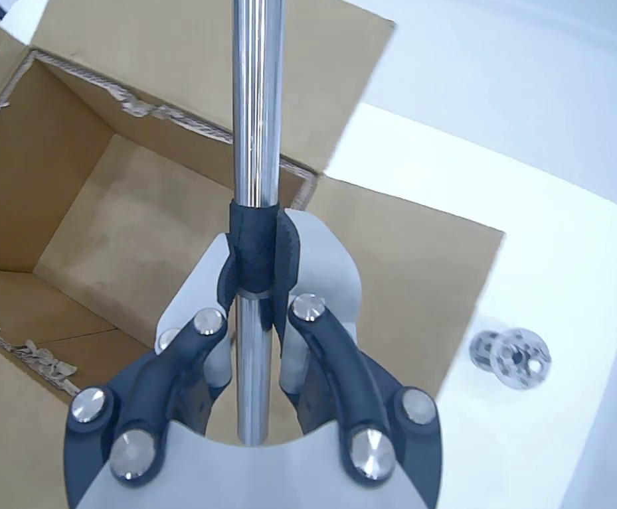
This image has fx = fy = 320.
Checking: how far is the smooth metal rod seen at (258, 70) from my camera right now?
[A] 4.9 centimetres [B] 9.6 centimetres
B
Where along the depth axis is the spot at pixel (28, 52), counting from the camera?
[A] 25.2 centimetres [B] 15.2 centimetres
A
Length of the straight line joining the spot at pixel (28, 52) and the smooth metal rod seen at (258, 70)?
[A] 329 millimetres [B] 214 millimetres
A
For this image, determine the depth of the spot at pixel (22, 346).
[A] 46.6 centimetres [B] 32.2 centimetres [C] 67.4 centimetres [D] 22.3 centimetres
D
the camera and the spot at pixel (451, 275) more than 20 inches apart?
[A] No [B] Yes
A
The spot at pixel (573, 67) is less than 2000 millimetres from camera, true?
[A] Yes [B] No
A
